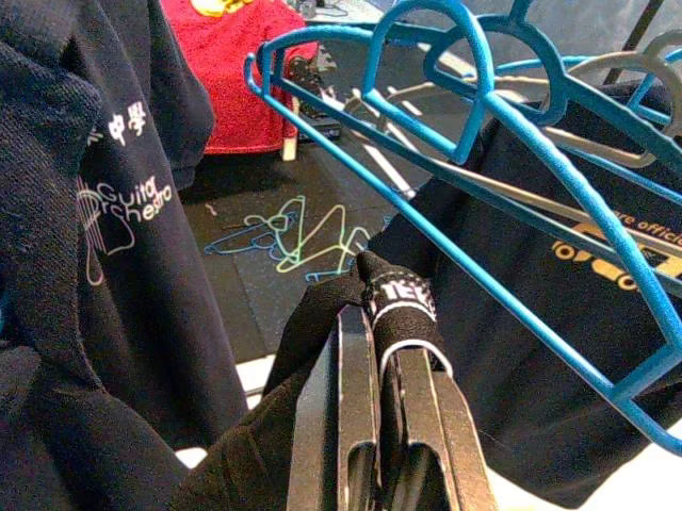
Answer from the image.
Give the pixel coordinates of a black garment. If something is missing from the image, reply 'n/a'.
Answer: [400, 303]
